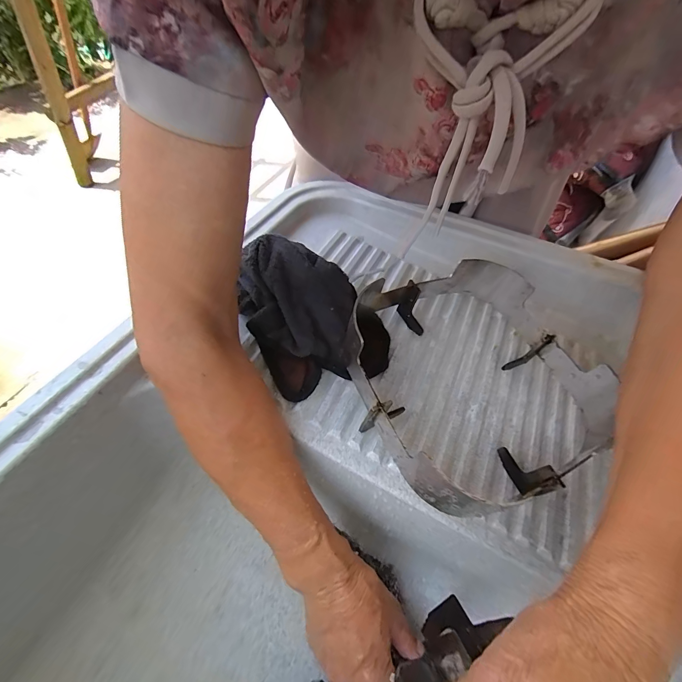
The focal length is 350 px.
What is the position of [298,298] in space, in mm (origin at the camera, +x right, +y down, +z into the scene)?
(-38, -38, 311)

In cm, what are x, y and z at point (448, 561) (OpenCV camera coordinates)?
(10.1, 20.8, 32.6)

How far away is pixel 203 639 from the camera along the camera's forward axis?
13.08 inches

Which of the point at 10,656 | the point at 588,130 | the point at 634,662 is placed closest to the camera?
the point at 634,662

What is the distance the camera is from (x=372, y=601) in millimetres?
273

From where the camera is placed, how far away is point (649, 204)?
2.498 feet

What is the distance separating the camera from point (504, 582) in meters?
0.299

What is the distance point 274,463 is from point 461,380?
7.97 inches

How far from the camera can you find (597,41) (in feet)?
0.536

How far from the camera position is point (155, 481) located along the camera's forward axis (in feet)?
1.167

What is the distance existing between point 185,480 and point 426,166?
1.264 ft

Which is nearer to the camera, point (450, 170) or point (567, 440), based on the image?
point (450, 170)

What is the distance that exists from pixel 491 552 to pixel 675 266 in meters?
0.242

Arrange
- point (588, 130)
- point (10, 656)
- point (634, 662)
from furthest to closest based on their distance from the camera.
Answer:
point (10, 656) → point (588, 130) → point (634, 662)

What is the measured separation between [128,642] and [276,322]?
0.330 m

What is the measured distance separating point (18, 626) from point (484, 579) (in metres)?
0.387

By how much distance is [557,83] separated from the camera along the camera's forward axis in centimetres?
17.7

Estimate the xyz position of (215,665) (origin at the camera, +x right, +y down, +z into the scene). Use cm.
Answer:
(-11.8, 30.4, 32.4)

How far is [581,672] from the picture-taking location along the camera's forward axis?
0.477 ft

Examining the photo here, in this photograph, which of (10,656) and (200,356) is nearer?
(200,356)

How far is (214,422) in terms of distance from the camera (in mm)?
239

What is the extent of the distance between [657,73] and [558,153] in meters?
0.054

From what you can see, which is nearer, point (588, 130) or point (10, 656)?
point (588, 130)
